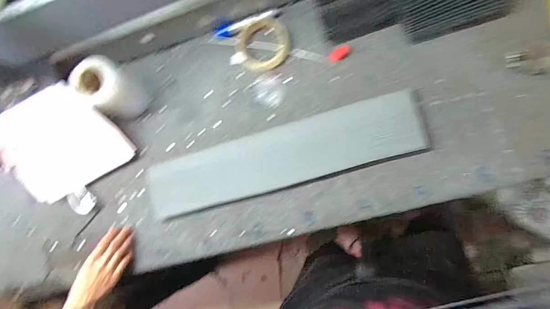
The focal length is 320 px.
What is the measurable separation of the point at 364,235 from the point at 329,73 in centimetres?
72.1

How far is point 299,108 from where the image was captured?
0.582 meters

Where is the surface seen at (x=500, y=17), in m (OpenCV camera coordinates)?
(0.352, -0.212, 0.478)

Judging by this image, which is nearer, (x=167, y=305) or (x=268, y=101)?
(x=268, y=101)

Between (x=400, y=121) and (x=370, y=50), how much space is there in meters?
0.133

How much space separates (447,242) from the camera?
1.141m

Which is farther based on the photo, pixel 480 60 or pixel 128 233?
pixel 128 233

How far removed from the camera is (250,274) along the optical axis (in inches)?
59.58

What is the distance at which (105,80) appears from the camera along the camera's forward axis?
568 millimetres

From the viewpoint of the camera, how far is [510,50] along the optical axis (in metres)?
0.480

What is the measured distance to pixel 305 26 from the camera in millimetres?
567

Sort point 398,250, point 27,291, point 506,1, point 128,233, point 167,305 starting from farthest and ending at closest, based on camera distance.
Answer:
point 167,305 → point 398,250 → point 27,291 → point 128,233 → point 506,1

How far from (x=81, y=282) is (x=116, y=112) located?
31.3 cm

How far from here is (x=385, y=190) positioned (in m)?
0.528

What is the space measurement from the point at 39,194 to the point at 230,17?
1.731 feet

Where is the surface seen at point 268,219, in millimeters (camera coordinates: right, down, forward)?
(-10, 118, 568)

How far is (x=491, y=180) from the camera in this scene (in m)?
0.489

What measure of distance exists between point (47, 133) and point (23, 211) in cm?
17.1

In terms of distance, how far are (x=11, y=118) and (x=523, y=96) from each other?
882 millimetres

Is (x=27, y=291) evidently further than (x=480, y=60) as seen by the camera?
Yes

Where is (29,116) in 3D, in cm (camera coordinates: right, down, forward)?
(-45.6, -6.9, 64.7)

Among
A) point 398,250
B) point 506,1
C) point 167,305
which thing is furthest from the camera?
point 167,305

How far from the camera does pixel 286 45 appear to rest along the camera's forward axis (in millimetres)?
584
